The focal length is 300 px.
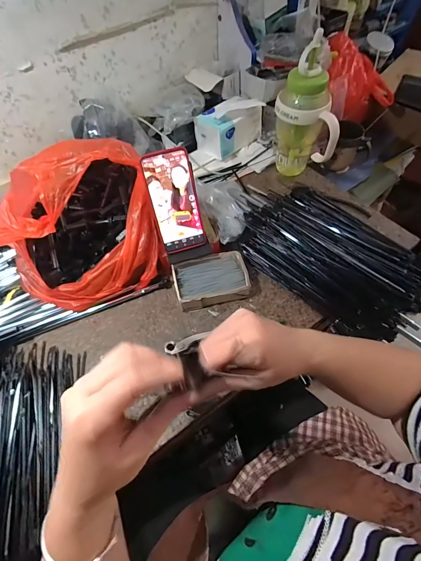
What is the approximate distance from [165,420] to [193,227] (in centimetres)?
37.1

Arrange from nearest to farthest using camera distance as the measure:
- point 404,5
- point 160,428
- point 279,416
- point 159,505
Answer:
point 160,428 < point 159,505 < point 279,416 < point 404,5

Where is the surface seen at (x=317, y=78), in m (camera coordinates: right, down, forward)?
(0.199, -0.378, 0.559)

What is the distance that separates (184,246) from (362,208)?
42.3cm

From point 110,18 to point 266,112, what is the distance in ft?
1.372

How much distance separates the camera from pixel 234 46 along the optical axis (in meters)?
0.751

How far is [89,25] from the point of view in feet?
1.970

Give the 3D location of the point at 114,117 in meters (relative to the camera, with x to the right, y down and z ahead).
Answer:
(-0.205, -0.348, 0.638)

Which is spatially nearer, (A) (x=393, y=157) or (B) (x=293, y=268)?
(B) (x=293, y=268)

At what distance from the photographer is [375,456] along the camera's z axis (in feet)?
1.545

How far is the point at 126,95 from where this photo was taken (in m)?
0.736

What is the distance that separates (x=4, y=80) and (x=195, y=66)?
0.473 m

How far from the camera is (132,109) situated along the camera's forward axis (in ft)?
2.512

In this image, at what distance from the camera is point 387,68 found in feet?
3.631

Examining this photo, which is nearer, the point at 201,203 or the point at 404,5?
the point at 201,203

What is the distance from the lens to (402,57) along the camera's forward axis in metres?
1.035

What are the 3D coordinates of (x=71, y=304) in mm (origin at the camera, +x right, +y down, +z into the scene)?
(-241, 42, 518)

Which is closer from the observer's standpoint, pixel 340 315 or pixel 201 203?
pixel 340 315

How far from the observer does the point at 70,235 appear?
55.4 cm

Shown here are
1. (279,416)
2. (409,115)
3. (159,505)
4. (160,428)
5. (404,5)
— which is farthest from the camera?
(404,5)

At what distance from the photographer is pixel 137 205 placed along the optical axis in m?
0.504

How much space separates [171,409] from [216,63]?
0.908 metres

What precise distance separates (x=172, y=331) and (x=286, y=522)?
32.1cm
